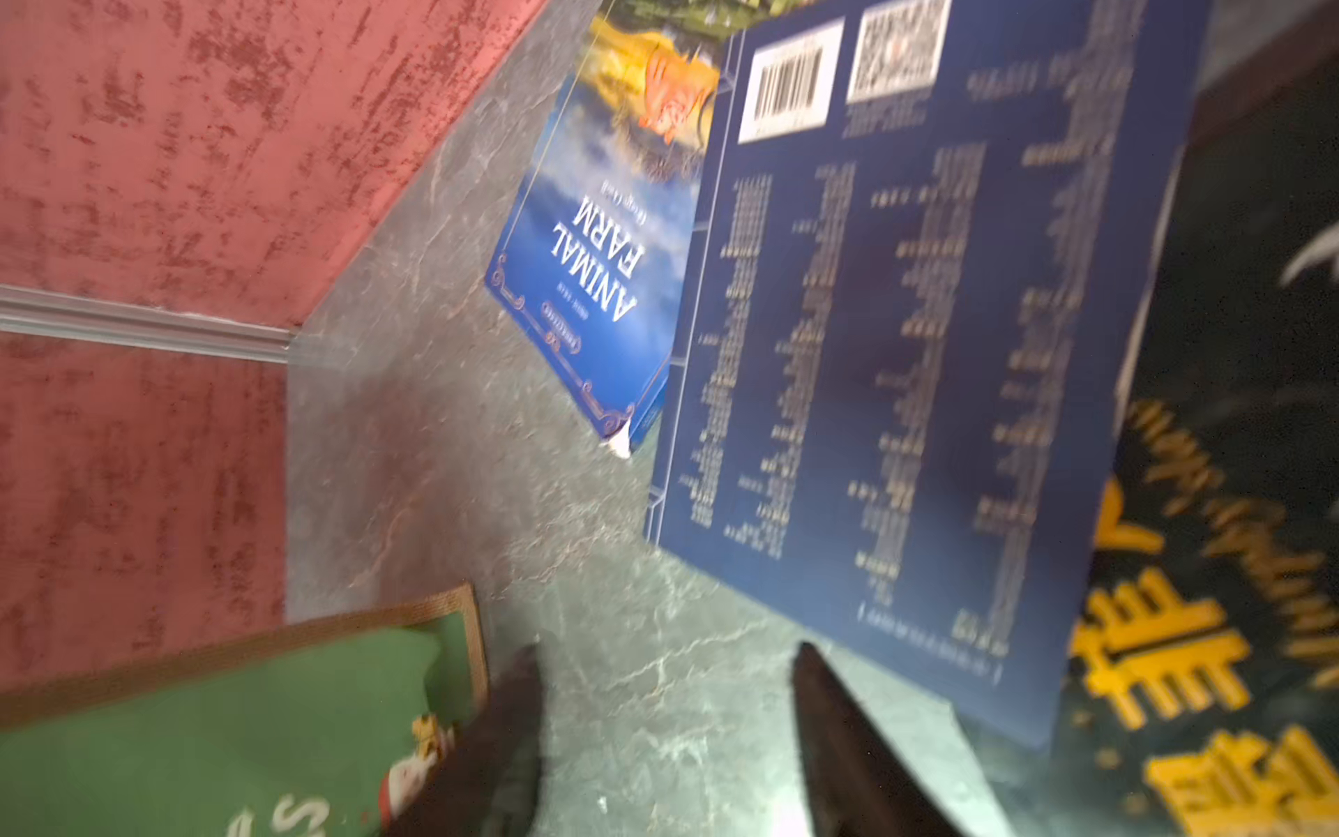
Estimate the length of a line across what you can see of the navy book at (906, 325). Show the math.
True size ≈ 13.1 cm
Edge pixels: (686, 277), (1127, 374)
Apparent size = √((1127 − 686)² + (374 − 277)²) = 452 px
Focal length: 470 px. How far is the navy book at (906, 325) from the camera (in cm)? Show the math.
Distance from the camera = focal length × true size ÷ apparent size = 470 × 13.1 ÷ 452 = 13.6 cm
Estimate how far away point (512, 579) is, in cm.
28.5
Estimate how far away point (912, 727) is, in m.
0.146
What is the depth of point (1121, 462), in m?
0.108
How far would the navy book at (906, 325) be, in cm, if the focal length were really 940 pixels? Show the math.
Distance from the camera = focal length × true size ÷ apparent size = 940 × 13.1 ÷ 452 = 27.2 cm
